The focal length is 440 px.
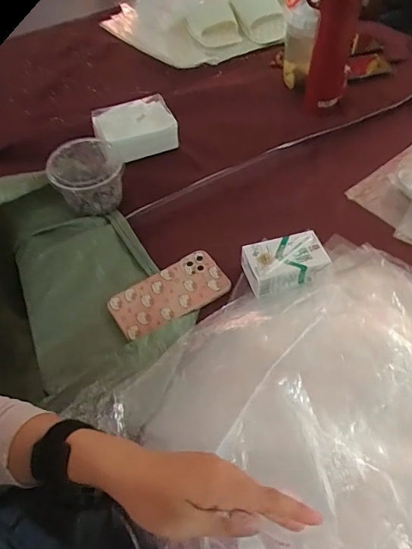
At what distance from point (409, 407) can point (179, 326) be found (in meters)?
0.282

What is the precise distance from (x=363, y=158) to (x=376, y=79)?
0.259 metres

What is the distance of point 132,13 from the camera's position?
1.028m

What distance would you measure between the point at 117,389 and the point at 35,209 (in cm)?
35.1

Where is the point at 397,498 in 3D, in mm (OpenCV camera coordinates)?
(188, 220, 432)

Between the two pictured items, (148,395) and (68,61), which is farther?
(68,61)

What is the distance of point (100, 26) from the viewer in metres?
1.017

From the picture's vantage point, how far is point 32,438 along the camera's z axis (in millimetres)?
374

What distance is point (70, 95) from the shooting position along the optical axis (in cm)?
89.8

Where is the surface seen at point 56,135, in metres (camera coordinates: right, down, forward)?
(-0.271, -0.252, 0.796)

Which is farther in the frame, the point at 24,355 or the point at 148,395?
the point at 24,355

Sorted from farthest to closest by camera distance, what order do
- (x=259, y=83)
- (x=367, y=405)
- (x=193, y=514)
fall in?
(x=259, y=83), (x=367, y=405), (x=193, y=514)

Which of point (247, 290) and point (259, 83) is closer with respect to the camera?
point (247, 290)

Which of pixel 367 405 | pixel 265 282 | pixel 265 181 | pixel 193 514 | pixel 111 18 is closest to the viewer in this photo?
pixel 193 514

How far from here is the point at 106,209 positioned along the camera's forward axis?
0.688 meters

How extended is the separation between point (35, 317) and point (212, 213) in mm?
294

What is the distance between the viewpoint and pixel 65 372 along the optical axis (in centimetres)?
54.7

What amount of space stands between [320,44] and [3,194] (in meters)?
0.600

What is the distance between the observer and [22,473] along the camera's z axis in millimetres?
376

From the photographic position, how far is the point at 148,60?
0.964m

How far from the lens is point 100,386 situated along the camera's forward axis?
0.524 metres

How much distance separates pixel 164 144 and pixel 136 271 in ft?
0.834

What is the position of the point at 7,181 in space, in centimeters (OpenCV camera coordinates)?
(-30.7, -14.5, 68.2)
